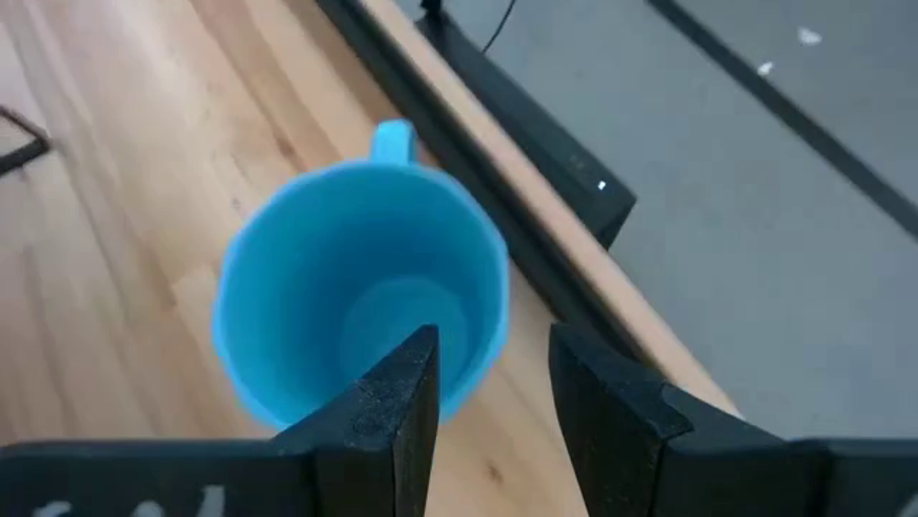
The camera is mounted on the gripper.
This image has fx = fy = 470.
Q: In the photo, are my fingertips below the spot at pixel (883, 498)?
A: nope
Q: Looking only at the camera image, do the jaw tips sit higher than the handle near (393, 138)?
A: nope
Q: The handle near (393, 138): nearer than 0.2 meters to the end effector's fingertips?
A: yep
